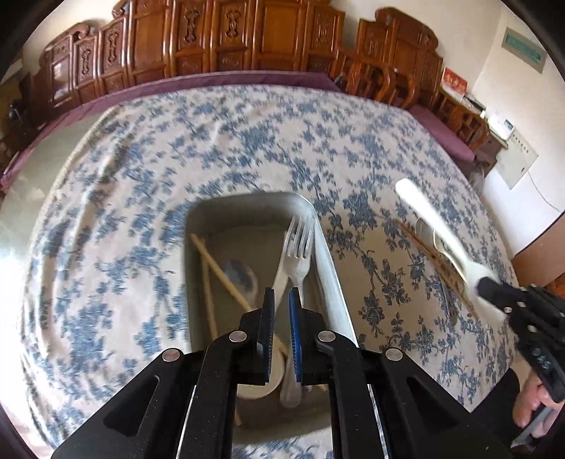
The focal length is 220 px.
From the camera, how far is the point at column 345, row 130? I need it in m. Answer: About 0.404 m.
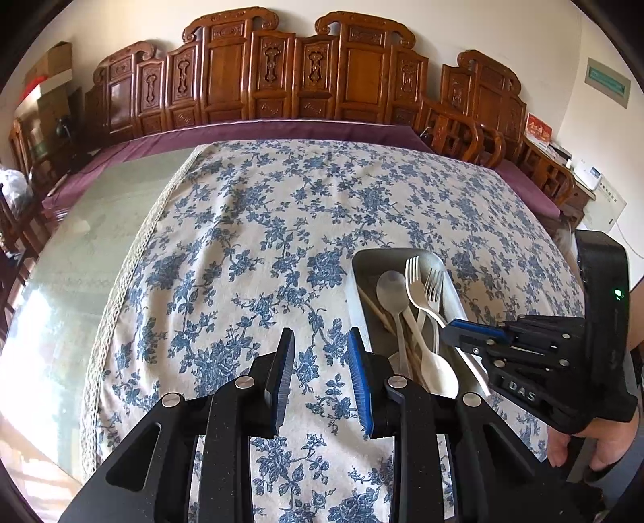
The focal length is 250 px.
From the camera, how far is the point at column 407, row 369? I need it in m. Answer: About 0.231 m.
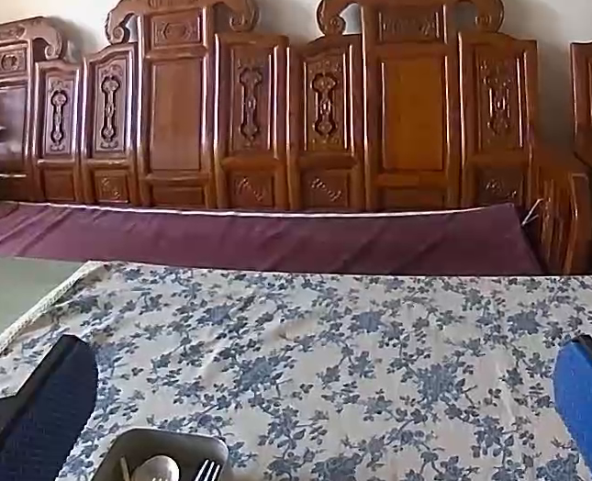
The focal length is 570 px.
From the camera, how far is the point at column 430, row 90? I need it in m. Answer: About 1.476 m.
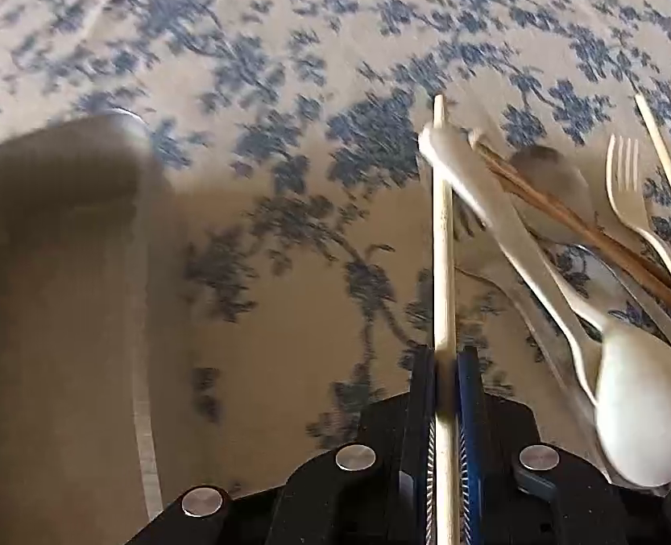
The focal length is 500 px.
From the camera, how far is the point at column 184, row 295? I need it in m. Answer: About 0.198 m.
